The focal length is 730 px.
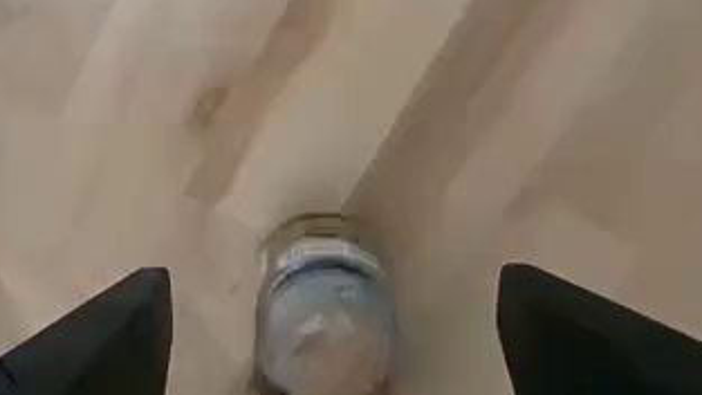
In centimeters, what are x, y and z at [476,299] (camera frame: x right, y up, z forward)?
(4.1, -3.4, 25.4)

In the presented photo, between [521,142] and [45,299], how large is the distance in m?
0.166

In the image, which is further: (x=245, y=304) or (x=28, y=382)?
(x=245, y=304)

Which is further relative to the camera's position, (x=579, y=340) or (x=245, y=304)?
(x=245, y=304)

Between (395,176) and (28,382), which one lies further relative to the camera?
(395,176)

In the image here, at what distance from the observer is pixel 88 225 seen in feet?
0.761

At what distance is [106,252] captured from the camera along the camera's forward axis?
0.235m

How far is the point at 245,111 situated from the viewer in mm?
225

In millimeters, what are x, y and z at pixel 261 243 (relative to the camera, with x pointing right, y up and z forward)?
(-30, -15, 240)

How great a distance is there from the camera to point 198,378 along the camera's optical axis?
0.254m

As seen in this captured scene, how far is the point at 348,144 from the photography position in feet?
0.762

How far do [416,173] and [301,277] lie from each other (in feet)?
0.188

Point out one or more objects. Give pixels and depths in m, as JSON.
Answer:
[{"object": "jar", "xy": [324, 393], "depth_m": 0.196}]

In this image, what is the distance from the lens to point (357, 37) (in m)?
0.222

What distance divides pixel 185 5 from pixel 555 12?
111 mm

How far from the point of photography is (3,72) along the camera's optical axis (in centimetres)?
21.3

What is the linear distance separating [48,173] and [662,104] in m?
0.195

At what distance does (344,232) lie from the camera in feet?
0.760
